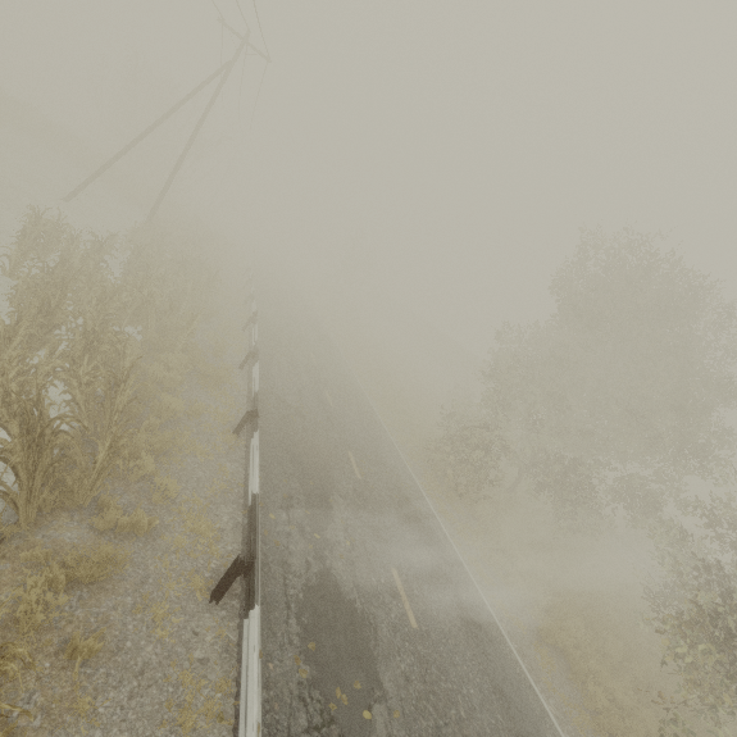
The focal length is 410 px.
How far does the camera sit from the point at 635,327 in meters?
19.5

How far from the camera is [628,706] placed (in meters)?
11.5

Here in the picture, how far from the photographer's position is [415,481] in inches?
650

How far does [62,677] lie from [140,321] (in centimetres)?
1058

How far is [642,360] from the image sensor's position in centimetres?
2021

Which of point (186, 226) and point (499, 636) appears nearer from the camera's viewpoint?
point (499, 636)

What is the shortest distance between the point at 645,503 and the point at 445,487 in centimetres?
908

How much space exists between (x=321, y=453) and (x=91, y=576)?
25.5 ft

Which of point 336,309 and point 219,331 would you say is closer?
point 219,331

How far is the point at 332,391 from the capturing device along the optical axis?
64.4 ft

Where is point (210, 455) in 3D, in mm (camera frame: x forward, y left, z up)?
(9876, 3795, -2091)

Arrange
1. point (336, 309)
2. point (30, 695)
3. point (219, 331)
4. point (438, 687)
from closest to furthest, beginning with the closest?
point (30, 695) → point (438, 687) → point (219, 331) → point (336, 309)

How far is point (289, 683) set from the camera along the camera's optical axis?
6.04 m

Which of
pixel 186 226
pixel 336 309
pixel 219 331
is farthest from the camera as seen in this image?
pixel 336 309

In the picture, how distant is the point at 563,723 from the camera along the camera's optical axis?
9441 millimetres

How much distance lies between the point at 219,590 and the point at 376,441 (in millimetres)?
11217

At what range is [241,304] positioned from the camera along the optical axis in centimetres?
2431

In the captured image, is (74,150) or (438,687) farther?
(74,150)

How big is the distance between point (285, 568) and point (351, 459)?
628 cm

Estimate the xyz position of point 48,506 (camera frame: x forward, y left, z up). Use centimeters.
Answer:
(625, 487, -210)

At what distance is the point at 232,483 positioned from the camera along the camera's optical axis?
9445mm
